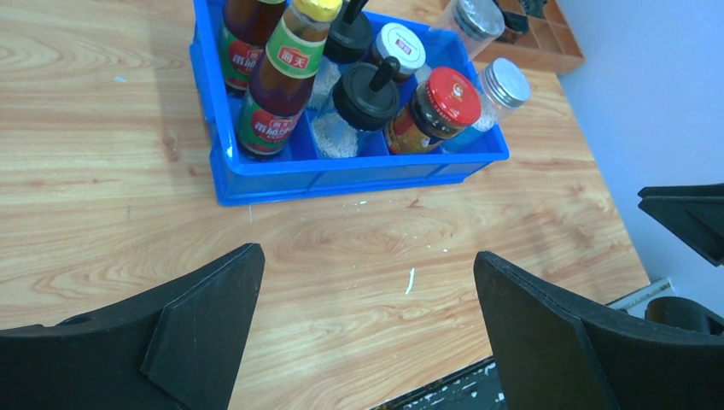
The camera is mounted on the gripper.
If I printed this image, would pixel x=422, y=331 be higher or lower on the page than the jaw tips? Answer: lower
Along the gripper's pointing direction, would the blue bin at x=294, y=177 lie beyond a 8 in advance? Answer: no
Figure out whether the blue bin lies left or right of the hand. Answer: left
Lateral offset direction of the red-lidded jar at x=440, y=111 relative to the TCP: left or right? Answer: right
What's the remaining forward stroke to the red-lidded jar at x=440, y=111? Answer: 8.4 in
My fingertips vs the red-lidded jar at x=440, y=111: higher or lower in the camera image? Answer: lower
